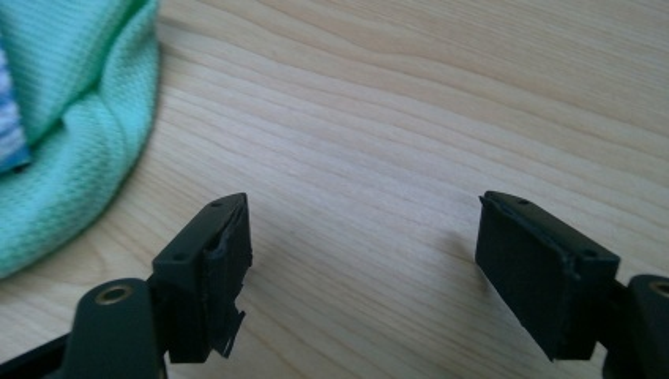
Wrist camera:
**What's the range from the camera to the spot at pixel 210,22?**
153 mm

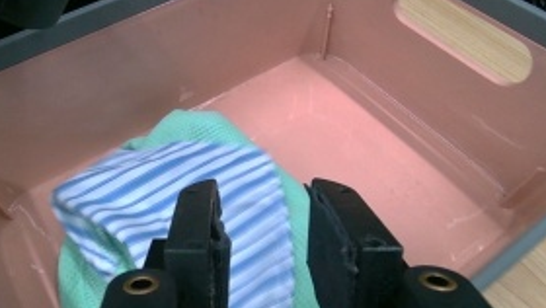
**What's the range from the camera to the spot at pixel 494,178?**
248 mm

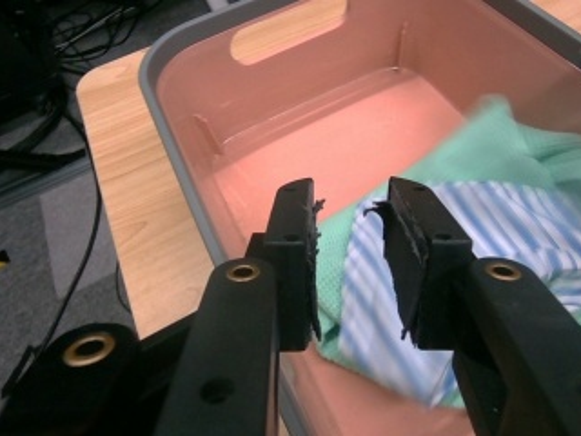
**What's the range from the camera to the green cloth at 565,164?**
197 mm

